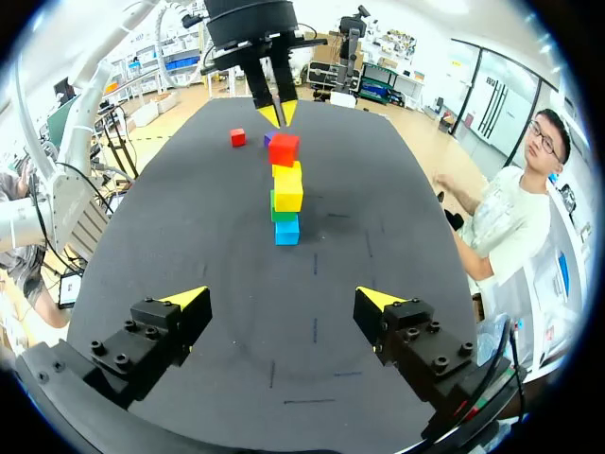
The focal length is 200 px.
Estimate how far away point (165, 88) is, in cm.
270.4
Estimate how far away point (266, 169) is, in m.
0.37
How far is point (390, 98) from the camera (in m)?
2.88
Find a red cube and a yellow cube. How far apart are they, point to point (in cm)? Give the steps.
Red cube: pixel (285, 146), depth ≈ 21.7 cm
Yellow cube: pixel (288, 188), depth ≈ 21.6 cm
Difference across the image ≈ 5.0 cm
Depth difference = 21.7 − 21.6 = 0.1 cm
Straight-line distance = √(difference across the image² + depth difference²) = √(5.0² + 0.1²) = 5.0 cm
